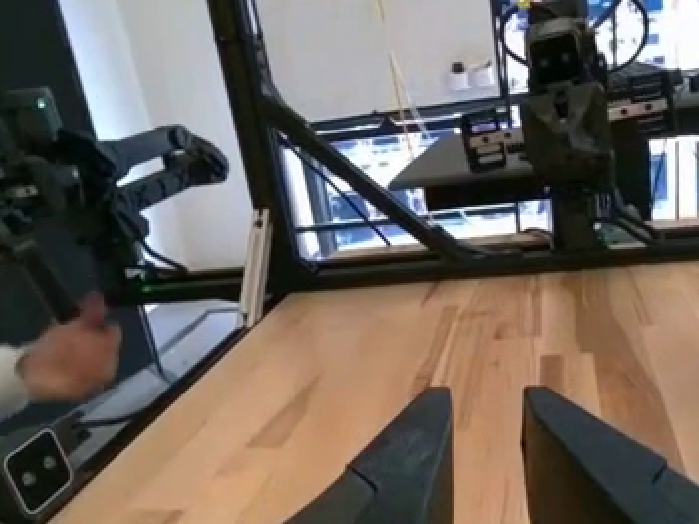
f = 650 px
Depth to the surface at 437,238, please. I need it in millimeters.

around 783 millimeters

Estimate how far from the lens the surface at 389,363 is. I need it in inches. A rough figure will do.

around 23 inches

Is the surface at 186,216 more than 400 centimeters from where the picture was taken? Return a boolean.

false

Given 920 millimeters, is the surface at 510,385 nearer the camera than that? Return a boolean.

true

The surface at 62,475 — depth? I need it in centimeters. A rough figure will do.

around 46 centimeters

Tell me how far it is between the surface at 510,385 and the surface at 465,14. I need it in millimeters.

around 3567 millimeters

